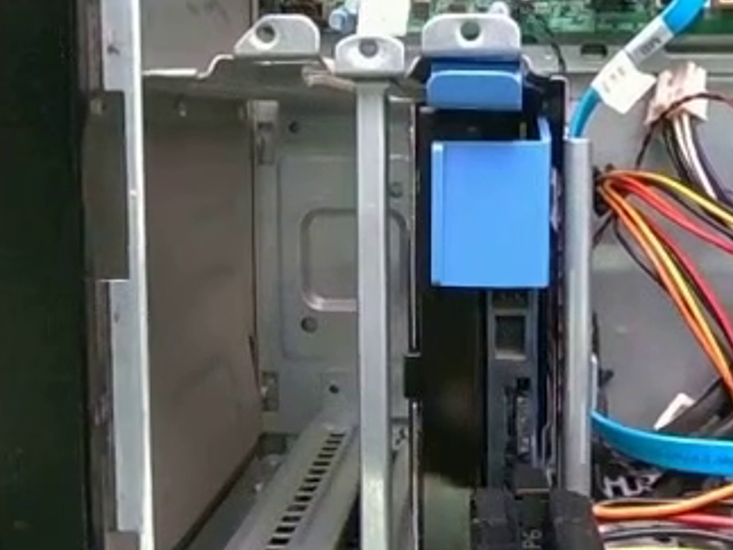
point (302, 473) rearward offset from point (366, 153) - 11 centimeters.
est. distance point (121, 26) to point (663, 210) - 15 centimeters.
camera range to point (491, 232) - 16 centimeters.
further back: point (121, 26) or point (343, 380) - Point (343, 380).
measured depth of point (545, 14) - 28 centimeters.
point (663, 210) depth estimate - 23 centimeters.
